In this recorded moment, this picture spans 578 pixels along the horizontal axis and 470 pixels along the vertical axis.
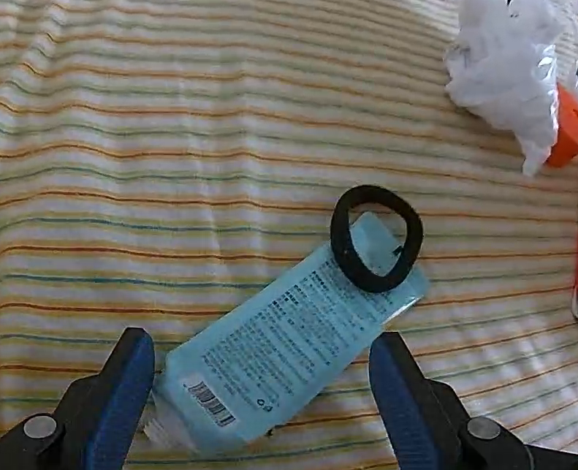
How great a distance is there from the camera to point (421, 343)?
154 mm

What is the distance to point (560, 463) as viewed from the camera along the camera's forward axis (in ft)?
0.213

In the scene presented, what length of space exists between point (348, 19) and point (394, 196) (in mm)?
103

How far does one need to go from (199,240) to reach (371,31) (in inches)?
5.64

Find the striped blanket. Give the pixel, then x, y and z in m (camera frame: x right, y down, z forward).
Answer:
[112, 93], at (-0.065, -0.052, 0.151)

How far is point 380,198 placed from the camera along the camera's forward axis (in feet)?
0.540

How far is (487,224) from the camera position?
18.6 centimetres

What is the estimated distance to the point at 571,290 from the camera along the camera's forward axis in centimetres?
19.2

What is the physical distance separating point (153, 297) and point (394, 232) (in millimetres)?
90

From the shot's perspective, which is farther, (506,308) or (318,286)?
(506,308)

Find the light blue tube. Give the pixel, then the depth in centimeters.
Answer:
(294, 341), 13.3 centimeters

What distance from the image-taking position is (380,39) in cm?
20.9

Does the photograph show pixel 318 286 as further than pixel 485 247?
No

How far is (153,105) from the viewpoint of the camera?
15.5 cm

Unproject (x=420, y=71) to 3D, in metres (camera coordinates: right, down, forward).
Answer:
(0.067, -0.081, 0.210)

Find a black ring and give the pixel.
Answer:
(376, 239)

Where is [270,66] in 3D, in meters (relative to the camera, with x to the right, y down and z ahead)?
(-0.007, -0.070, 0.179)

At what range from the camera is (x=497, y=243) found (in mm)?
184

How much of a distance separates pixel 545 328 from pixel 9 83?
244 millimetres

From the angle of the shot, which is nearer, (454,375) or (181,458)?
(181,458)
